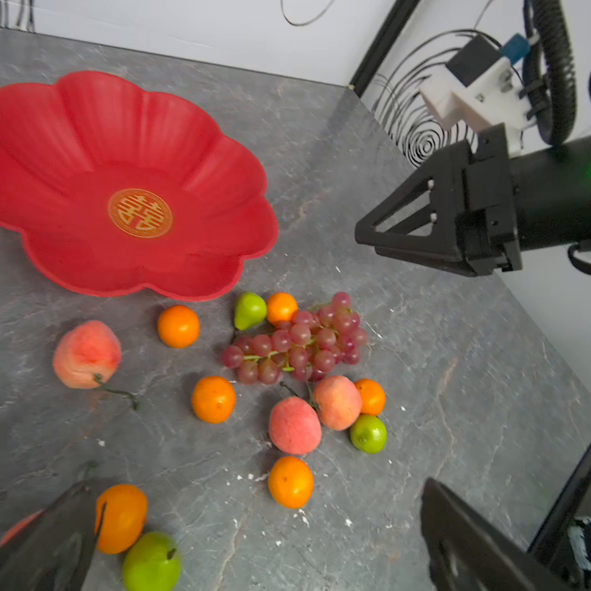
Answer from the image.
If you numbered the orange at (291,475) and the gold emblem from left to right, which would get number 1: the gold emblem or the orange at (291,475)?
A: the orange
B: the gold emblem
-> B: the gold emblem
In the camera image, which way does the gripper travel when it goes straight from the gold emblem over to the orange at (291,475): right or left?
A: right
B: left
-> A: right
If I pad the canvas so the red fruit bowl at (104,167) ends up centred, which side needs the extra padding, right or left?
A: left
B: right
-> A: left
